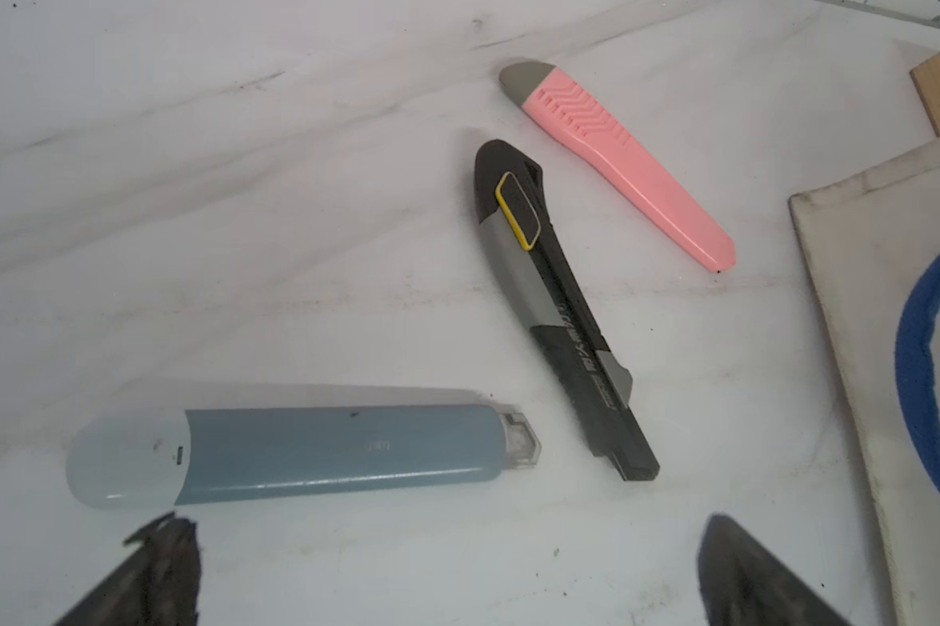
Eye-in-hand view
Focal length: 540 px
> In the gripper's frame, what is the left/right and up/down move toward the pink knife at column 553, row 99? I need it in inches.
Right 2.1 in, up 1.0 in.
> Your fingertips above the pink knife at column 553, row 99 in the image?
No.
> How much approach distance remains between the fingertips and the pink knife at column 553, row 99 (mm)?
223 mm.
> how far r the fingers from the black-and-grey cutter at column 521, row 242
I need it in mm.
153 mm.
